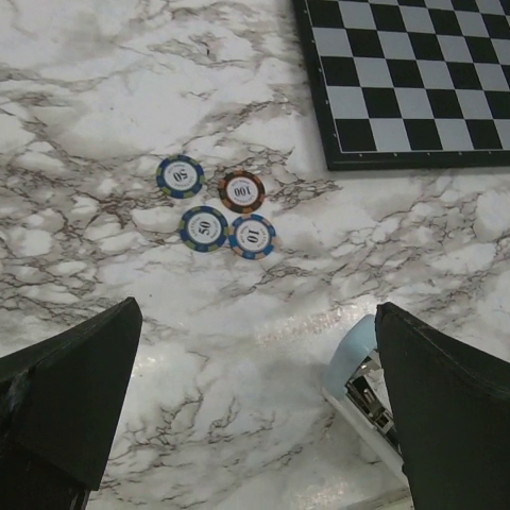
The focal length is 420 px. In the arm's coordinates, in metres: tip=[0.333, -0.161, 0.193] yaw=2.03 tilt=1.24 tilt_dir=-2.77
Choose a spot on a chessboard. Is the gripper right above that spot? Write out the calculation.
Chessboard: pixel (423, 84)
Spot straight below the gripper: (208, 365)
Offset right in the image: about 0.196 m
Offset up in the image: about 0.278 m
Image right, in the arm's axes = (cos(yaw), sin(yaw)) = (cos(2.03), sin(2.03)) = (-0.443, 0.896)
Image up, in the arm's axes = (-sin(yaw), cos(yaw)) = (-0.896, -0.443)
Move = offset right * image right + offset up * image up = 0.196 * (-0.443, 0.896) + 0.278 * (-0.896, -0.443) = (-0.336, 0.052) m
Target = tip + move = (0.333, -0.161) + (-0.336, 0.052) = (-0.003, -0.109) m
Length of the move = sqrt((-0.336)^2 + 0.052^2) = 0.340 m
Lined up (within 0.02 m)? 0.340 >= 0.02, so no
